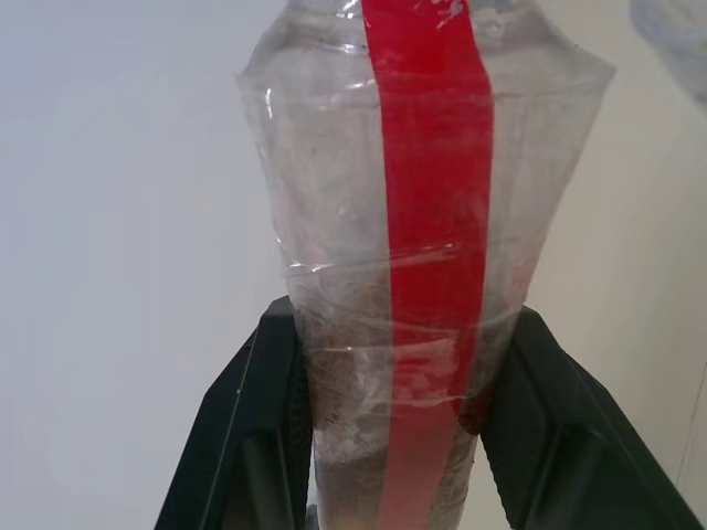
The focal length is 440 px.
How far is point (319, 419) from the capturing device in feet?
0.258

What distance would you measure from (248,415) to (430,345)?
0.091 feet

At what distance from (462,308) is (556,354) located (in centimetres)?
2.1

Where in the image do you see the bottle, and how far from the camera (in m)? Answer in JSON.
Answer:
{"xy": [425, 254], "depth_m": 0.057}

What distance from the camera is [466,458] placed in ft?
0.260

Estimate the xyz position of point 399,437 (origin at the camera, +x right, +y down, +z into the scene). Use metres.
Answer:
(0.007, 0.027, 0.070)

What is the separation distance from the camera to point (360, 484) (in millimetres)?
81

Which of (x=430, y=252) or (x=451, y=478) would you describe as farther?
(x=451, y=478)

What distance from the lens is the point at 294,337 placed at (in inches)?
2.76

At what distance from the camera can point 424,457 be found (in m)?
0.072

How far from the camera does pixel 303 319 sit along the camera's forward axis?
6.9cm

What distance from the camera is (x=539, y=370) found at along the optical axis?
6.7 centimetres

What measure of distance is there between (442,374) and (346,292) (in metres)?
0.019

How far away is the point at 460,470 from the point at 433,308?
0.038m

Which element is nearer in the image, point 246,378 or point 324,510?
point 246,378

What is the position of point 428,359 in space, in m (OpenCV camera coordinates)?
(0.011, 0.013, 0.064)

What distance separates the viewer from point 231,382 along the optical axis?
0.064 meters
